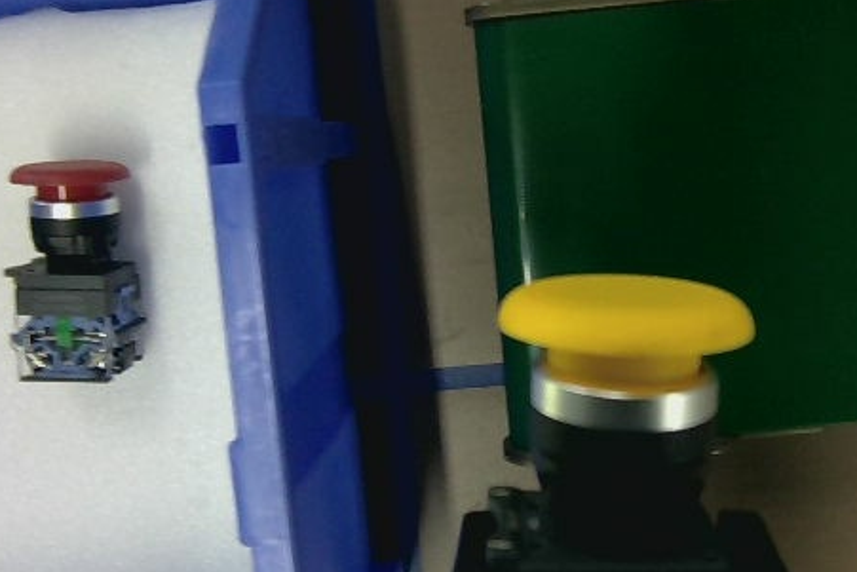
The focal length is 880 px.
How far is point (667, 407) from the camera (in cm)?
14.1
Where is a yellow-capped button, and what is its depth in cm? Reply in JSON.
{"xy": [620, 333], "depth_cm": 14.4}
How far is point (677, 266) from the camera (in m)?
0.30
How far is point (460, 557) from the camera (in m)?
0.14
